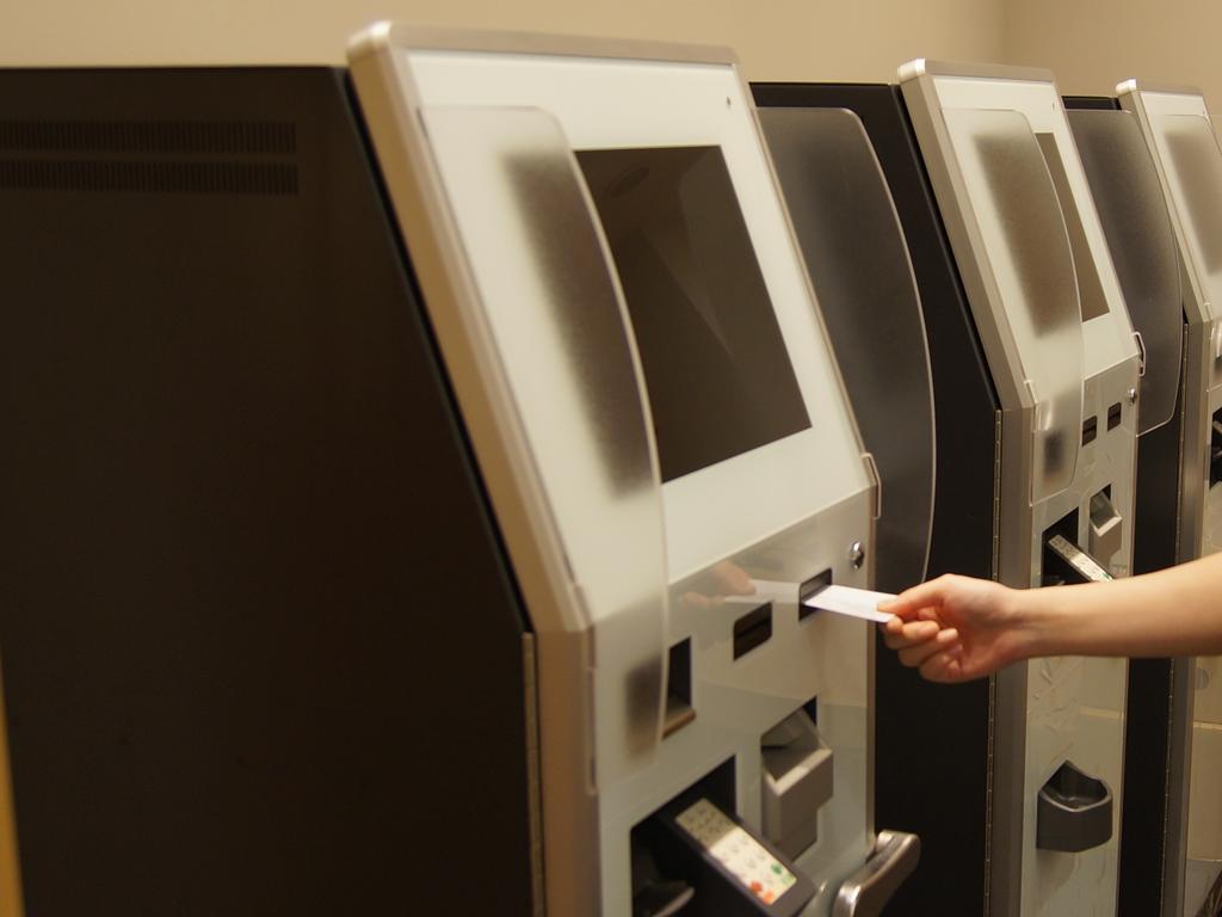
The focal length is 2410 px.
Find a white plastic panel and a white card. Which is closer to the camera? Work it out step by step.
White plastic panel: pixel (568, 392), depth ≈ 148.9 cm
White card: pixel (851, 603), depth ≈ 175.9 cm
Depths: 148.9 < 175.9
Closer: white plastic panel
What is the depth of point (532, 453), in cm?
145.6
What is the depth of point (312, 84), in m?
1.47
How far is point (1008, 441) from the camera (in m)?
2.15
